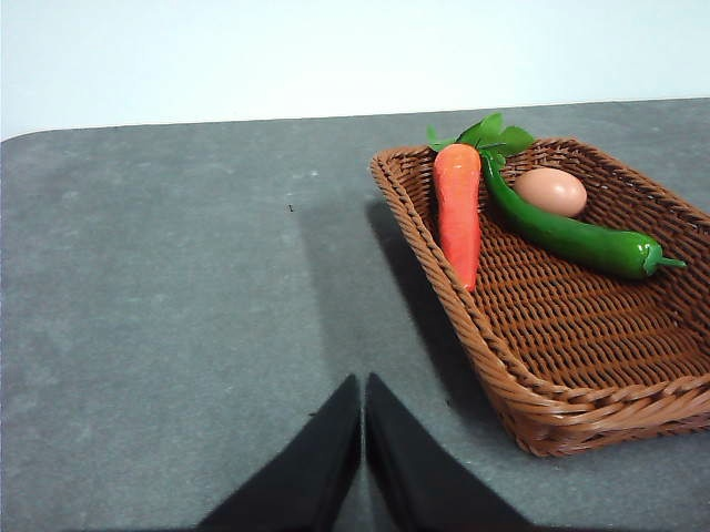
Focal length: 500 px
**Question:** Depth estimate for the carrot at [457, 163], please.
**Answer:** About 38.8 centimetres

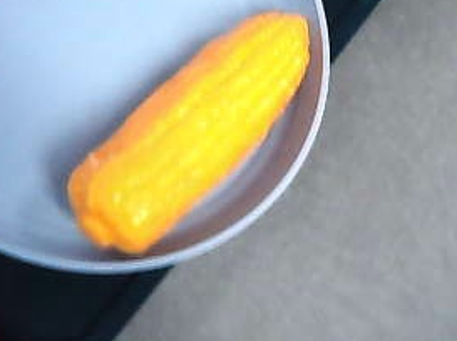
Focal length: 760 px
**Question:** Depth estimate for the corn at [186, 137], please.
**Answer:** About 31.6 centimetres

